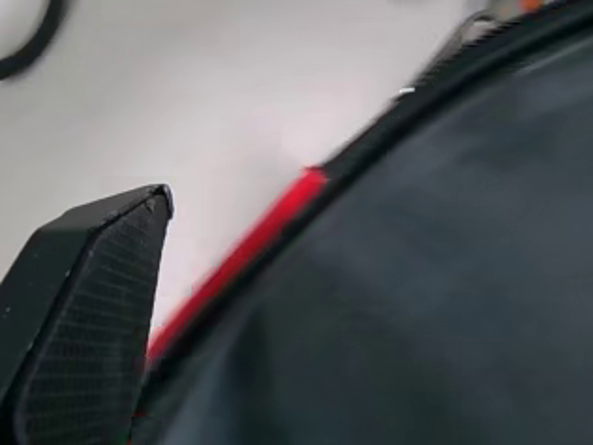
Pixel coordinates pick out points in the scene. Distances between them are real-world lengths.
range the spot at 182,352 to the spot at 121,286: 3.3 cm
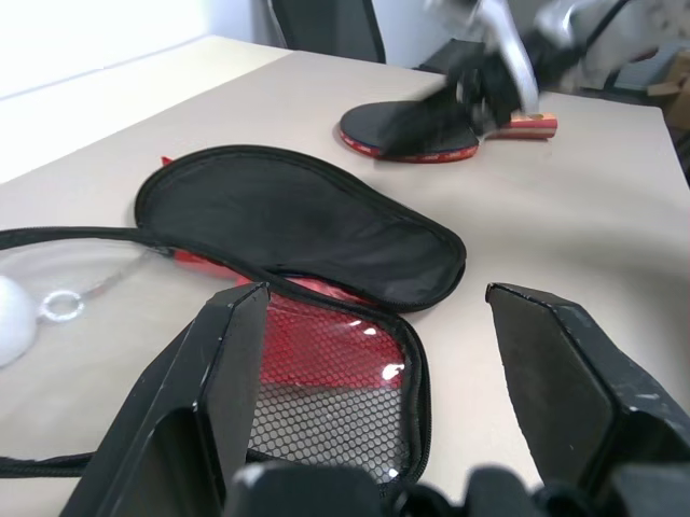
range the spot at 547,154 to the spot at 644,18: 24.4 cm
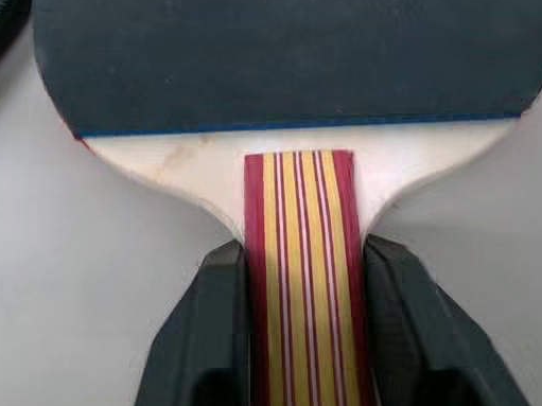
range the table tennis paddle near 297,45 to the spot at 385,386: 7.9 cm
